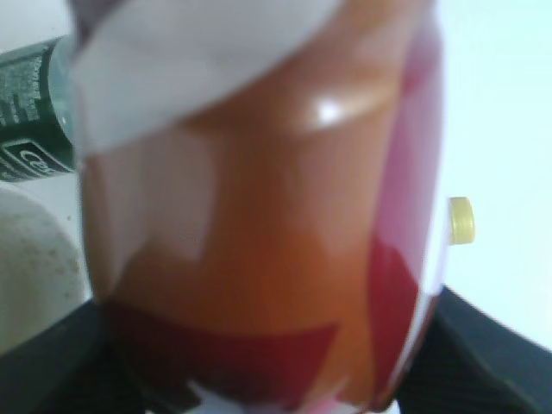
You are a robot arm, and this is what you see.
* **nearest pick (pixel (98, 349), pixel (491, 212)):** pixel (98, 349)
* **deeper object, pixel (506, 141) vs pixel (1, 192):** pixel (506, 141)
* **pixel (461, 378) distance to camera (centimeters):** 7
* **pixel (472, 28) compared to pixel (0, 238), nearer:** pixel (0, 238)
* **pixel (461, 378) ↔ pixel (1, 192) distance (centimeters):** 13
